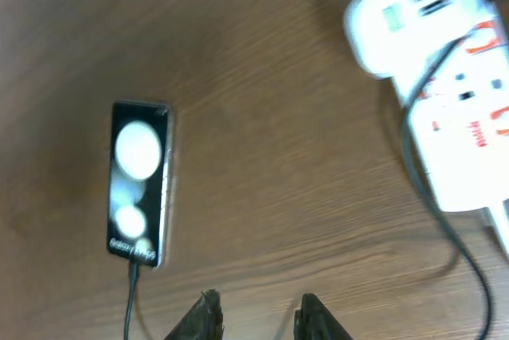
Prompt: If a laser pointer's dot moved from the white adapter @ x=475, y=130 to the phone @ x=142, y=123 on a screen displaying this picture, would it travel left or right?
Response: left

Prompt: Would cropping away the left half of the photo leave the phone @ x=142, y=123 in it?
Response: no

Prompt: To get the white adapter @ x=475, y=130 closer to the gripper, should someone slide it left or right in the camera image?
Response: left

